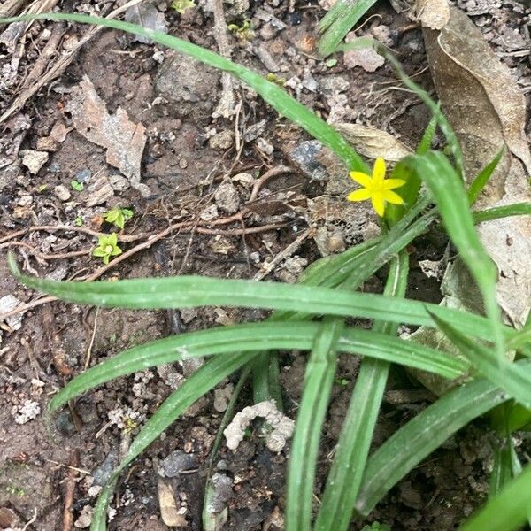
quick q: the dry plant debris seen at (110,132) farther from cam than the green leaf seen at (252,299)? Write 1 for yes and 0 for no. 1
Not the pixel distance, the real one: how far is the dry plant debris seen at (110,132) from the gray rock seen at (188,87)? approximately 3.5 centimetres
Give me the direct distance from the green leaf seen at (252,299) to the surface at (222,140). approximately 10.2 centimetres
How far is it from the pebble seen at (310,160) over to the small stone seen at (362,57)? approximately 4.9 centimetres
